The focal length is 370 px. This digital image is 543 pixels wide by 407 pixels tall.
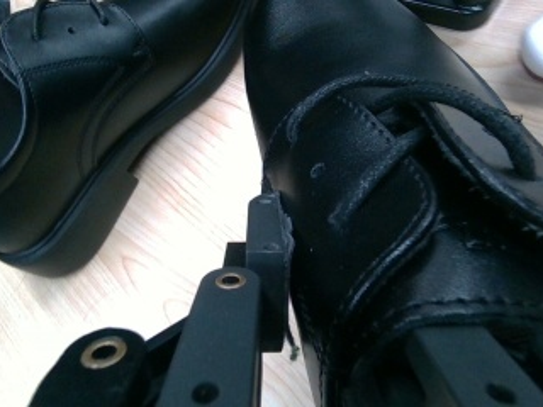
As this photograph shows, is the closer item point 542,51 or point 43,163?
point 542,51

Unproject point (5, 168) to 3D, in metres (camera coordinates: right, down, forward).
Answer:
(-0.133, -0.017, 0.183)

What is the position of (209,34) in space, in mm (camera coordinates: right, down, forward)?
(-41, -113, 245)

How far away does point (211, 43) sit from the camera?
0.248m

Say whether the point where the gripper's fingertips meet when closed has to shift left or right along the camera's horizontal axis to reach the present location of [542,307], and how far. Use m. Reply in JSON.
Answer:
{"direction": "right", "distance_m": 0.036}

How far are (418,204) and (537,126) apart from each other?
156mm

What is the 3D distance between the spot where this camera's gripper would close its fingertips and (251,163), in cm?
12.7

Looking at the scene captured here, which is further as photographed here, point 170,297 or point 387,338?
point 170,297

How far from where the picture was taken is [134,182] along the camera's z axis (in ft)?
0.843

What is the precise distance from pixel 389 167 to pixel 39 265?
230 millimetres

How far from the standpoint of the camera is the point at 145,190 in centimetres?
25.6

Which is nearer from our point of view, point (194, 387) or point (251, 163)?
point (194, 387)

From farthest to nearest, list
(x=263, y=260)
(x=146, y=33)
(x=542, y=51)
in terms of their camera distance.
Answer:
1. (x=146, y=33)
2. (x=542, y=51)
3. (x=263, y=260)

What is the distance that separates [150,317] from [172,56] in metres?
0.161

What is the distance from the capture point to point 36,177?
0.196 meters

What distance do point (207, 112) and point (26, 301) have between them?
0.607 feet

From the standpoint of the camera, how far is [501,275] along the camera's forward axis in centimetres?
6.4

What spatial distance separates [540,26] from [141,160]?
24.6 cm

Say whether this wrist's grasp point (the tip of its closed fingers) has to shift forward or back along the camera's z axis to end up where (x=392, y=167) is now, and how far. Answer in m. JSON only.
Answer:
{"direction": "back", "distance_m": 0.033}

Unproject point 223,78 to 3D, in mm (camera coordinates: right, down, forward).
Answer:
(-35, -90, 264)

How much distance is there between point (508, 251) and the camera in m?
0.067

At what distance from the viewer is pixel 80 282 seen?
24.6cm

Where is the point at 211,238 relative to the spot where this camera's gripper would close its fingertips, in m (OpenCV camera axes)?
(-0.045, 0.013, 0.112)

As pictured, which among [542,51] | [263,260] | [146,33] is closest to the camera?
[263,260]

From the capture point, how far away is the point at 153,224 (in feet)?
0.796

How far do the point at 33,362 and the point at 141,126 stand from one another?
0.169 m

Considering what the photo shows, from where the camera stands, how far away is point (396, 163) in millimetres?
80
